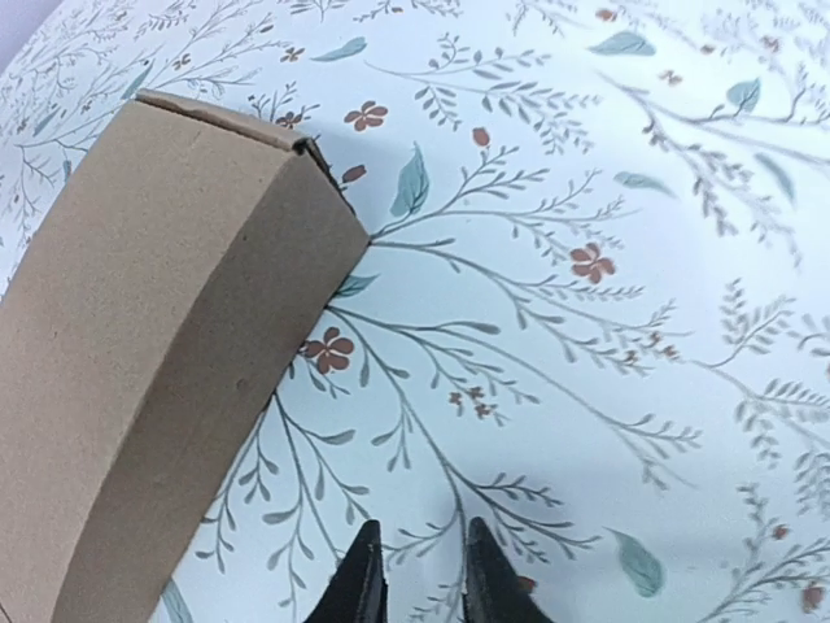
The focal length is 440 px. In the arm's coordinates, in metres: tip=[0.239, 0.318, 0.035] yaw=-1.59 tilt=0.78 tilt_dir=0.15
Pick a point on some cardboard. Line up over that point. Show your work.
Cardboard: pixel (197, 243)
Where the gripper would land: (436, 521)
Offset right in the image ~ -0.049 m
Offset up in the image ~ 0.067 m
Image right, in the arm's axes = (cos(yaw), sin(yaw)) = (cos(-1.59), sin(-1.59)) = (-0.019, -1.000)
Image up, in the arm's axes = (-sin(yaw), cos(yaw)) = (1.000, -0.019)
Move = offset right * image right + offset up * image up = -0.049 * (-0.019, -1.000) + 0.067 * (1.000, -0.019) = (0.068, 0.048) m
New position = tip + move = (0.239, 0.318) + (0.068, 0.048) = (0.307, 0.366) m
Length of the move = sqrt(0.068**2 + 0.048**2) = 0.083 m
Lined up before the move (within 0.02 m)? 0.083 >= 0.02, so no
